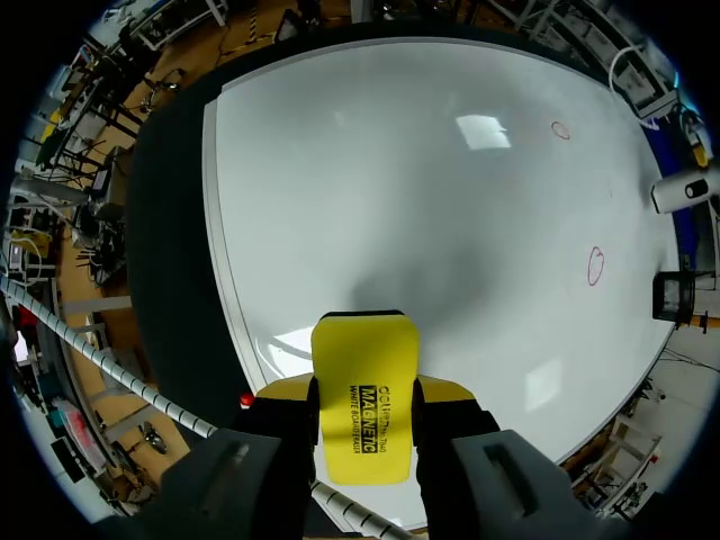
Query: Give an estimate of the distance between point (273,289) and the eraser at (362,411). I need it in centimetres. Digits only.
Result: 11.3
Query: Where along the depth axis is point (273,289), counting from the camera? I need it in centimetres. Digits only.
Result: 16.8
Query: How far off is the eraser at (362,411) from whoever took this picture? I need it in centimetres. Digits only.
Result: 9.0
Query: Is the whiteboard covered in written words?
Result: No, it is mostly blank, with only a couple of small drawn circles.
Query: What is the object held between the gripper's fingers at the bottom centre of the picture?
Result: A magnetic whiteboard eraser
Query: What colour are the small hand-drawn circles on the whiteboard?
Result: The circles on the whiteboard are red.
